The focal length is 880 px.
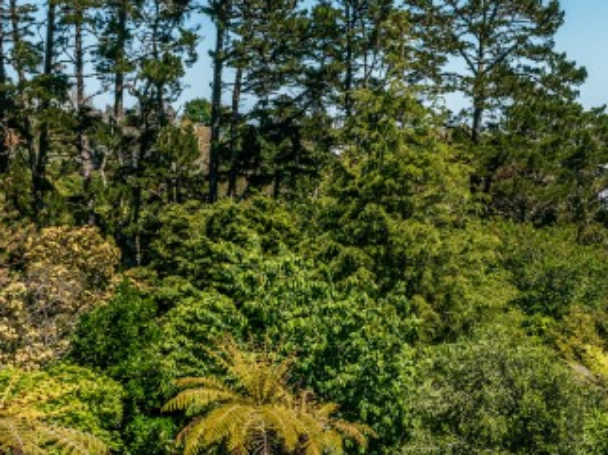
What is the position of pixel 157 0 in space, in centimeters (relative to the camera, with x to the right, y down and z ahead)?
(-568, -907, 3973)

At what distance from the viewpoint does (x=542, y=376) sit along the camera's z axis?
719 inches

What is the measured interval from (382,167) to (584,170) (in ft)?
69.5

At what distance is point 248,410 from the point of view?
16959mm

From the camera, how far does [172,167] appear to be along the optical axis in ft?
136

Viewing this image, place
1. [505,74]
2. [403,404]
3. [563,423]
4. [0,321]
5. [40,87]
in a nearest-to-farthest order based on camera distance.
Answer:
[563,423], [403,404], [0,321], [40,87], [505,74]

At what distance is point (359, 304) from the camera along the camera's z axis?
957 inches

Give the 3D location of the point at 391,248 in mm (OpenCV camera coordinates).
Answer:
(3026, 720, 30166)

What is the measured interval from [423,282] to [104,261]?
10889 mm

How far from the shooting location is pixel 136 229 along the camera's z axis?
3764cm

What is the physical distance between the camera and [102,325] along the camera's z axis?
27.8 metres

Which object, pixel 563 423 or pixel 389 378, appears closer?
pixel 563 423

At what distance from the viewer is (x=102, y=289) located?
32085mm

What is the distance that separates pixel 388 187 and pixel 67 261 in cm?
1101

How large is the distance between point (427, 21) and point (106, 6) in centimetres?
1677

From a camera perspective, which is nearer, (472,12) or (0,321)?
(0,321)

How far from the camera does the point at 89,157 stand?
3881cm

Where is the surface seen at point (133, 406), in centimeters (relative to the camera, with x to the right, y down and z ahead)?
(-475, 515, 2578)

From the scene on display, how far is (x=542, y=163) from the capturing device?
45893mm

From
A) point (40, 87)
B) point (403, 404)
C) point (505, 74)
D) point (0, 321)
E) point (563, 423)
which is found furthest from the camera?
point (505, 74)

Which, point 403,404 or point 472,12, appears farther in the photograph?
point 472,12

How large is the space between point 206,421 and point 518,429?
6449 mm

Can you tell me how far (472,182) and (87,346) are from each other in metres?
25.1
